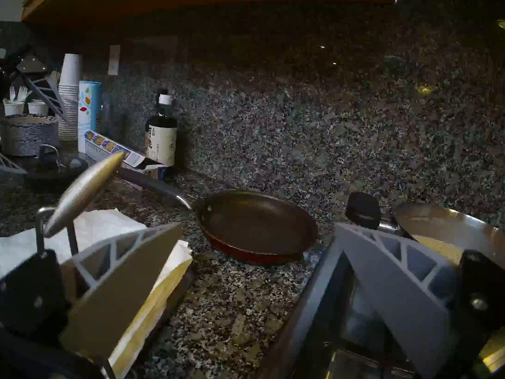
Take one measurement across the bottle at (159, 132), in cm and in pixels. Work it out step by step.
Real size ≈ 7.5 cm
Edges: (145, 131), (176, 134)
Apparent size = √((176 - 145)² + (134 - 131)²) = 31 px
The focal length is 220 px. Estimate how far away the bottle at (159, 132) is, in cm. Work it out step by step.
Distance = focal length × real size / apparent size = 220 × 7.5 / 31 = 53.2 cm
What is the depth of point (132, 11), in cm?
64.8
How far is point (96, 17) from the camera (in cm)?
70.7
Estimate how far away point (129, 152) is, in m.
0.48
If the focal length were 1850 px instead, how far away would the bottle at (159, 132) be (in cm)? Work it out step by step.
Distance = focal length × real size / apparent size = 1850 × 7.5 / 31 = 447.6 cm
